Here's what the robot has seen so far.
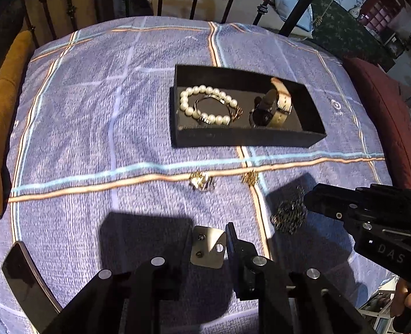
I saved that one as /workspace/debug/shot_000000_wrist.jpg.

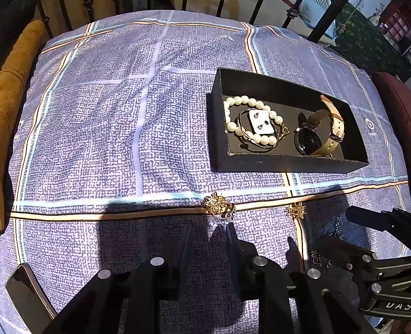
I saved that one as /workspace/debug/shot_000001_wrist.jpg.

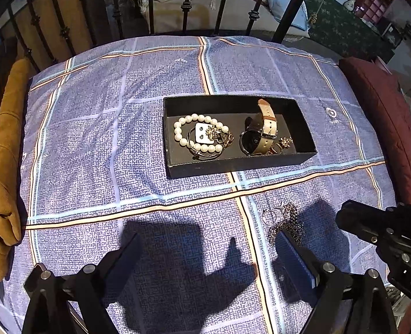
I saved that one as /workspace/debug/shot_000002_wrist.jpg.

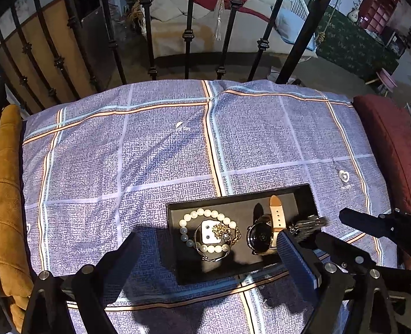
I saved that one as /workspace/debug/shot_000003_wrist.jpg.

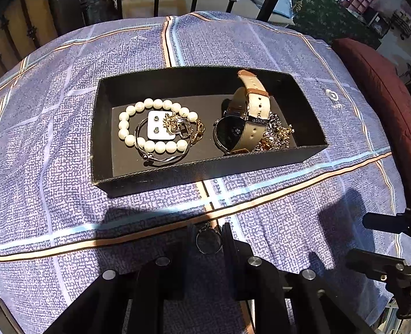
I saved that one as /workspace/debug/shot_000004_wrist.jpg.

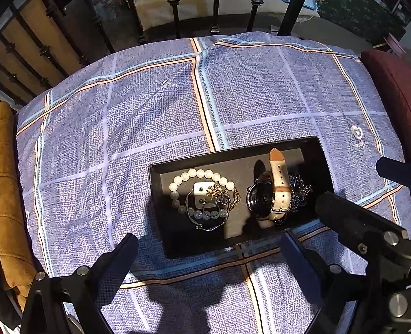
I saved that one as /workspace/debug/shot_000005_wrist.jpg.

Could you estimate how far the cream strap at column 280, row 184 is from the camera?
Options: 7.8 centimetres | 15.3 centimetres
15.3 centimetres
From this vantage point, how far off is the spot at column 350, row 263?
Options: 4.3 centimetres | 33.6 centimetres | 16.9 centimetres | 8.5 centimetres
16.9 centimetres
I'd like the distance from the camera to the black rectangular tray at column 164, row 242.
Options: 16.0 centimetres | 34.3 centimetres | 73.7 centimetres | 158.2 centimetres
16.0 centimetres
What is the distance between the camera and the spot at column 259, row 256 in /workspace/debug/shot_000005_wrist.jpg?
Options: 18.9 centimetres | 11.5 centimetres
18.9 centimetres
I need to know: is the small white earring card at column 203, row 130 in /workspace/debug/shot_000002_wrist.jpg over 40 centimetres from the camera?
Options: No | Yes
No
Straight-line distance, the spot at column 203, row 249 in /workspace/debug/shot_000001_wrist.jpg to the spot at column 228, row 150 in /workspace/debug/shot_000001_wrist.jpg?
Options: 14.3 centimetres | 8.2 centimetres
8.2 centimetres
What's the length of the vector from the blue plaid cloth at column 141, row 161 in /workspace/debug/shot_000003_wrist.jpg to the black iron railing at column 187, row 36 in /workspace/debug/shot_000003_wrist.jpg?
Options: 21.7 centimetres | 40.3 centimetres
40.3 centimetres
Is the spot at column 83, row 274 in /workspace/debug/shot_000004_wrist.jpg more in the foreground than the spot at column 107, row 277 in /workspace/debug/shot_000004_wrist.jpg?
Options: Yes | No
No
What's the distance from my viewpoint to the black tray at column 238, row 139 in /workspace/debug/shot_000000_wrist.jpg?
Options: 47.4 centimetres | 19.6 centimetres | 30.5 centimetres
19.6 centimetres
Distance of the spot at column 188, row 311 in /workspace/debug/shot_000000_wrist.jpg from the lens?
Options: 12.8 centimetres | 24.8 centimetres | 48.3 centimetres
12.8 centimetres
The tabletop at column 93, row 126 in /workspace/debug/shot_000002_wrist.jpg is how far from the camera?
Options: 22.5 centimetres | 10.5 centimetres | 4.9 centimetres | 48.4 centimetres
22.5 centimetres
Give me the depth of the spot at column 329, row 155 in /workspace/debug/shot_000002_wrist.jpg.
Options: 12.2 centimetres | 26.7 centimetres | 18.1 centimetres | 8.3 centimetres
26.7 centimetres
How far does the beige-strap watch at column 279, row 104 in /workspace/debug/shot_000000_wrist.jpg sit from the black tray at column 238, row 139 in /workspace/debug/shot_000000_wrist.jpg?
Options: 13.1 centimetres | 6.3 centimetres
6.3 centimetres
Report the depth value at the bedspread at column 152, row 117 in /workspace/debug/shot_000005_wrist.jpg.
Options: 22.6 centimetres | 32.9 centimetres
22.6 centimetres
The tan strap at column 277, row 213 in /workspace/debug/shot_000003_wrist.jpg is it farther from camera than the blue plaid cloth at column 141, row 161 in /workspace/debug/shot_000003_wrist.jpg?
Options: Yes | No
No
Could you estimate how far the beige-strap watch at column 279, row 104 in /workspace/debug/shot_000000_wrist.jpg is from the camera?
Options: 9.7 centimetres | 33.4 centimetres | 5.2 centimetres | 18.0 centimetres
18.0 centimetres
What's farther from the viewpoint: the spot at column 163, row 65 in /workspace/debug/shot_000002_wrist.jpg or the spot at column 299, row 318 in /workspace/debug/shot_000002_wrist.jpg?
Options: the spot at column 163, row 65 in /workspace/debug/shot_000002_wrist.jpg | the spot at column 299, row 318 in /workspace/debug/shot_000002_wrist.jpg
the spot at column 163, row 65 in /workspace/debug/shot_000002_wrist.jpg
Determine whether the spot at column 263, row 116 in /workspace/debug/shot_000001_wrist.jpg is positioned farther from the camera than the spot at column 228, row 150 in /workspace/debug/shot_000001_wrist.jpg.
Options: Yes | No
Yes
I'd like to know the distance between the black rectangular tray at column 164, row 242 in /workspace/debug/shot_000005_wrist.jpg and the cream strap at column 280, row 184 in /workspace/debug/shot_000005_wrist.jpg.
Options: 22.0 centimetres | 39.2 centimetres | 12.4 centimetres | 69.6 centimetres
12.4 centimetres
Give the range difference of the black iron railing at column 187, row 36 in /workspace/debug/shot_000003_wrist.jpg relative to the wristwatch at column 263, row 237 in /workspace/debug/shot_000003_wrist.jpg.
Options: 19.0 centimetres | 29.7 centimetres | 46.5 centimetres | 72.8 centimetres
19.0 centimetres
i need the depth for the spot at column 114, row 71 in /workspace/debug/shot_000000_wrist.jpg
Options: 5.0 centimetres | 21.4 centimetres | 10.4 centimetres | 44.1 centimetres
21.4 centimetres
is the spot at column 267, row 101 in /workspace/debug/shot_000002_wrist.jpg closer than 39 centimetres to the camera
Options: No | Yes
Yes
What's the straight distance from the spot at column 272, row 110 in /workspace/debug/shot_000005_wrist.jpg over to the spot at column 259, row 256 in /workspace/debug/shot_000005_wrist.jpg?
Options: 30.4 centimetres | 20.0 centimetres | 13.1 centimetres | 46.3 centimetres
20.0 centimetres
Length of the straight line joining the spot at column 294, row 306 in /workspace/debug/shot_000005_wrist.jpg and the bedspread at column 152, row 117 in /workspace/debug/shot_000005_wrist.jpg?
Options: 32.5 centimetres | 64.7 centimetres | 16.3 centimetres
32.5 centimetres
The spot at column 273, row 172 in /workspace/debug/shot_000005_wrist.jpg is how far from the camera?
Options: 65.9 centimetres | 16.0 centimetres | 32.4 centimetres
16.0 centimetres
